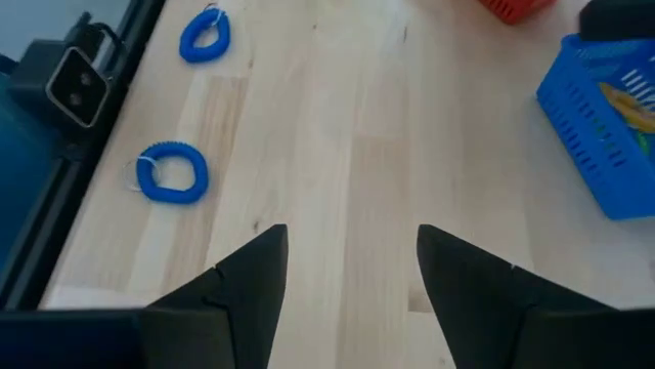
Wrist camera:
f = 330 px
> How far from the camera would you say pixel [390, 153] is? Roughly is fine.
Roughly 27 centimetres from the viewpoint.
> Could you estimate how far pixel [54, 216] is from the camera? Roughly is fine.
Close to 23 centimetres.
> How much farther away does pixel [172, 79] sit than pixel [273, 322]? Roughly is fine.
The gap is 19 centimetres.
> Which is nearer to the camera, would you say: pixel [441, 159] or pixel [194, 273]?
Pixel [194, 273] is nearer the lens.
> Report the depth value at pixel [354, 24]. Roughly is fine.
32 centimetres.
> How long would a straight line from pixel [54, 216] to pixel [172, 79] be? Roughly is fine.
The distance is about 14 centimetres.
